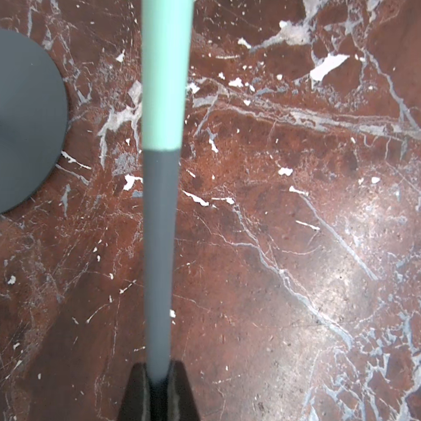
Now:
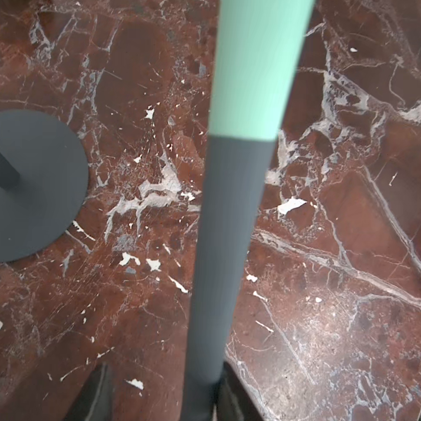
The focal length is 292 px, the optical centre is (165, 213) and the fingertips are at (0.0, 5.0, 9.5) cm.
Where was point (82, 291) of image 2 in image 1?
[89, 227]
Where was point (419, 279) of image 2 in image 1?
out of view
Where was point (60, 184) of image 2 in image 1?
[37, 111]
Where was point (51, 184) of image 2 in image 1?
[27, 114]
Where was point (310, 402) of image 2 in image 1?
[373, 300]
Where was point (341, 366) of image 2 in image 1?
[410, 253]
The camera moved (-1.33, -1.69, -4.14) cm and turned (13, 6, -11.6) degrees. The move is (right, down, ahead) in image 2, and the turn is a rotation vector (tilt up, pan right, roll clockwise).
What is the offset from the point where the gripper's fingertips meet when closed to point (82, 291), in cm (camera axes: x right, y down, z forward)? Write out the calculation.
Same point in image 1: (89, 227)
Lens distortion: small
Corrected for the turn = (89, 227) rotated by (-13, -6, 11.6) degrees = (44, 276)
Parallax in x = 44 − 82 = -38 px
Pixels from centre = 44 − 165 = -121 px
Depth = (focal length × move right − pixels from centre × move ahead) / parallax = (292 × (-1.33) − (-121) × (-4.14)) / (-38) = (-388.36 − 500.94) / (-38) = -889.3 / (-38) = 23.4 cm
Right of the camera ≈ -6.7 cm
Down from the camera ≈ 5.8 cm
From the fingertips = (right, down, depth) − fingertips = (-6.7, 5.8, 23.4) − (0.0, 5.0, 9.5) = (-6.7, 0.8, 13.9) cm
Between the fingers? no
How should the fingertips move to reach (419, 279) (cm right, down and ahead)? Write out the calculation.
Same point in image 1: out of view, so can't triangulate
Depth by eye ≈ 24.7 cm
Right of the camera ≈ 21.5 cm
Down from the camera ≈ 5.3 cm
From the fingertips = (right, down, depth) − fingertips = (21.5, 5.3, 24.7) − (0.0, 5.0, 9.5) = (21.5, 0.3, 15.2) cm
Between the fingers? no
